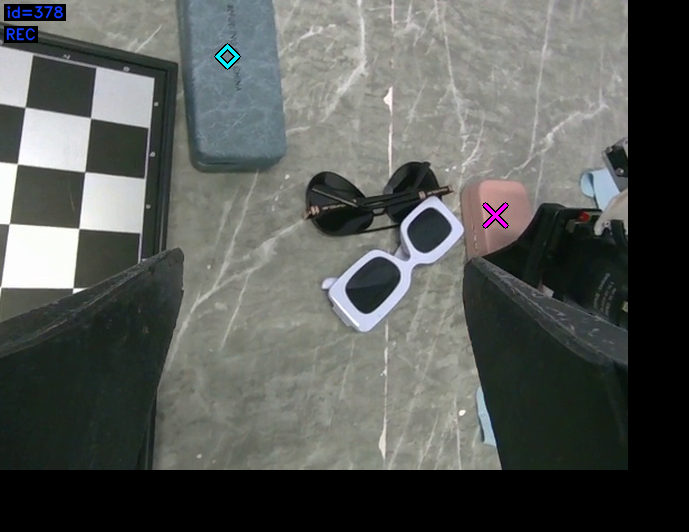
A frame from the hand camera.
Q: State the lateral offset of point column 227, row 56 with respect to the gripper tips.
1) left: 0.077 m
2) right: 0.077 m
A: 1
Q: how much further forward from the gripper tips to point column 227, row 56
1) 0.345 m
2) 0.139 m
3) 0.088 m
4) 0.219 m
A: 4
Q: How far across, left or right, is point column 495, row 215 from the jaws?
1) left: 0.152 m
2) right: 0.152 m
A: 2
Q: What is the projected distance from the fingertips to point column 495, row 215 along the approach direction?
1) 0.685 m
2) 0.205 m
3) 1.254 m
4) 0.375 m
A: 2
